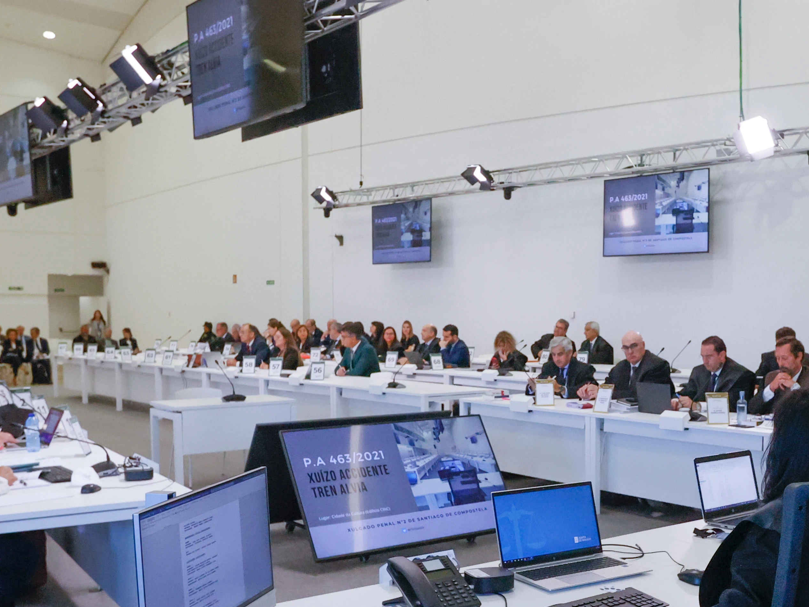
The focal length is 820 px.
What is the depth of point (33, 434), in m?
4.273
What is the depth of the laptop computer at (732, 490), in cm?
288.3
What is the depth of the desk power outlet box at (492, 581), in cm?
212.7
